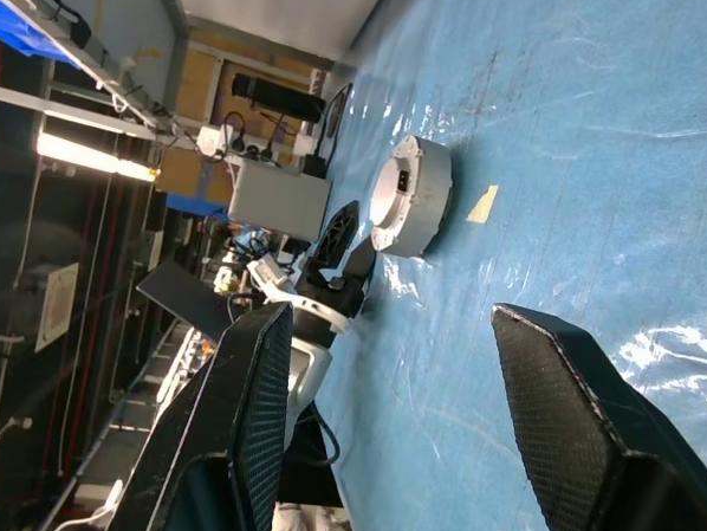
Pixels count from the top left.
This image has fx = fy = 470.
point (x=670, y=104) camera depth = 0.19 m.
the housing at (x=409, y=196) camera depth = 0.32 m.
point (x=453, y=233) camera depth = 0.34 m.
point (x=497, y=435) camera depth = 0.24 m.
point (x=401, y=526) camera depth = 0.31 m.
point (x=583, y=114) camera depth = 0.24 m.
